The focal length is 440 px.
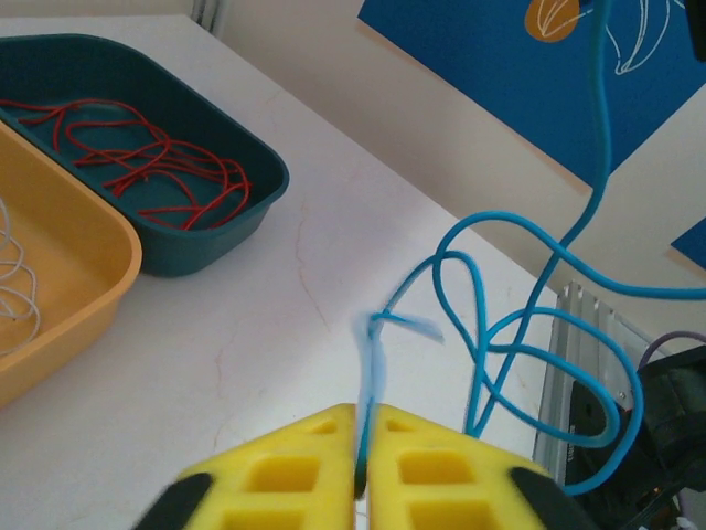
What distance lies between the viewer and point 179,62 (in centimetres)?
56.7

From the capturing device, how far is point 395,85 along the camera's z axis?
64.5 cm

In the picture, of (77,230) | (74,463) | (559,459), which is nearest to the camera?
(74,463)

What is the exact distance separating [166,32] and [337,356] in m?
0.53

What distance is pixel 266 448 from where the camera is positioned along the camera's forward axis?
7.1cm

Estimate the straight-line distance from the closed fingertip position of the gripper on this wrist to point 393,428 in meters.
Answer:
0.01

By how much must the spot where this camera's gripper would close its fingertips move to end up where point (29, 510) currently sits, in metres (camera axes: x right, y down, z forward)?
(-0.165, 0.089, 0.123)

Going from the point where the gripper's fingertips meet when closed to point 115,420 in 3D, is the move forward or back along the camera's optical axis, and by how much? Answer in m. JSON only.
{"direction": "forward", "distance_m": 0.167}

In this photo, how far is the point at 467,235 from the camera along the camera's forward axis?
0.61 meters

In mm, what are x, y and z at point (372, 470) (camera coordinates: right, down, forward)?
(3, 31, 65)

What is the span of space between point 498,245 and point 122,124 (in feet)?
1.76

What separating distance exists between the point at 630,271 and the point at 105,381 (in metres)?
0.66

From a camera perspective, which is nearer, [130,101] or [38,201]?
[38,201]

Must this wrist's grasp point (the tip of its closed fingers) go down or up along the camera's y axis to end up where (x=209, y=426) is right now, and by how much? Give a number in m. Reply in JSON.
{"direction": "down", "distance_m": 0.071}

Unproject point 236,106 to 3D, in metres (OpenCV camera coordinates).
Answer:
(-0.151, -0.204, 0.558)

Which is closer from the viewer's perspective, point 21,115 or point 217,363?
point 217,363

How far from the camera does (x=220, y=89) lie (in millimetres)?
566

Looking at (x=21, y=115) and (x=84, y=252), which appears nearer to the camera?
(x=84, y=252)

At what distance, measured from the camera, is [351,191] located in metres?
0.55

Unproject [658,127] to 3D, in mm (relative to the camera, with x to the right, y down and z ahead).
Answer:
(376, -169, 530)

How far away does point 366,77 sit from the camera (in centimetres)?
65.7

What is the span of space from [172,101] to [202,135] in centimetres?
4.4

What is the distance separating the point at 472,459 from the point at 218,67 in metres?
0.65

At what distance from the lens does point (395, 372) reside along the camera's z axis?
38.5 cm

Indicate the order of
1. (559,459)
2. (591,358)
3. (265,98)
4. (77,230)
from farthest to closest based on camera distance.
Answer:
1. (265,98)
2. (591,358)
3. (559,459)
4. (77,230)

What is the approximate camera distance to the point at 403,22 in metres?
0.60

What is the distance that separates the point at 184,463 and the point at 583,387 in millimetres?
404
